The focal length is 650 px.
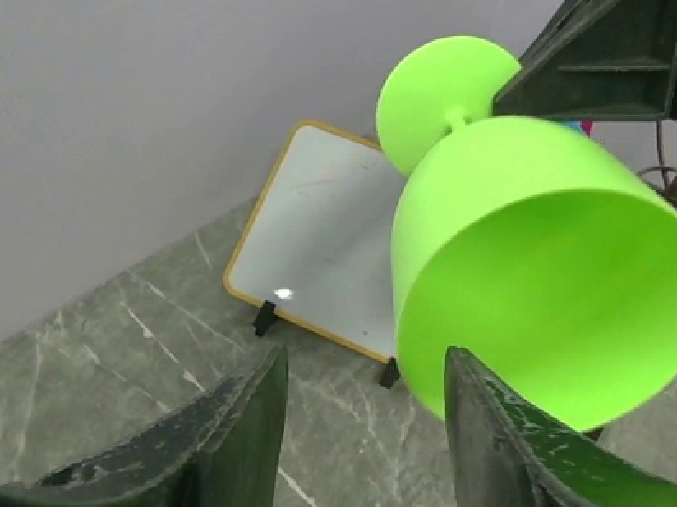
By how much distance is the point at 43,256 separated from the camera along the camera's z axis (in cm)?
65.7

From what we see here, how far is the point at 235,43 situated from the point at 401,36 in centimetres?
26.9

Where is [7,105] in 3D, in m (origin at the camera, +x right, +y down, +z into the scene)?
(-0.271, -0.121, 0.543)

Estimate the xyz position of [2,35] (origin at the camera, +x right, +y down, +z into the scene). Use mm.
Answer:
(-257, -167, 509)

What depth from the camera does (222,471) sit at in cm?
9.4

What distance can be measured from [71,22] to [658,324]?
1.711ft

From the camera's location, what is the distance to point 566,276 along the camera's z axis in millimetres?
208

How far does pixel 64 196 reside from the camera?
63.4cm

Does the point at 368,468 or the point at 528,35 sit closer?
the point at 368,468

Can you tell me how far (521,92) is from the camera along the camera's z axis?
28.9cm

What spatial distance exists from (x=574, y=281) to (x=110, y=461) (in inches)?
6.40

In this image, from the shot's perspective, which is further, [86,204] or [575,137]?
[86,204]

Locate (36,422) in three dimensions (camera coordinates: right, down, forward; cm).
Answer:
(-28.7, 16.2, 61.9)

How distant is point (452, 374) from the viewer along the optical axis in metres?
0.142

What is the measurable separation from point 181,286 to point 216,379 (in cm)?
13.2

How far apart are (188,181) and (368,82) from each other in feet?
0.943

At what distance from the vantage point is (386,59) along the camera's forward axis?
0.868 metres

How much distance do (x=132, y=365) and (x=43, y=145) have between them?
0.231 m

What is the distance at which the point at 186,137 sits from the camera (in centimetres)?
70.0

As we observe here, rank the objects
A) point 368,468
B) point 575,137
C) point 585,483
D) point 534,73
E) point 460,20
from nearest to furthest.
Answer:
point 585,483, point 575,137, point 534,73, point 368,468, point 460,20

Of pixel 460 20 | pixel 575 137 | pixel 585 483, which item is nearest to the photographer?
pixel 585 483

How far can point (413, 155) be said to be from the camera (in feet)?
1.008
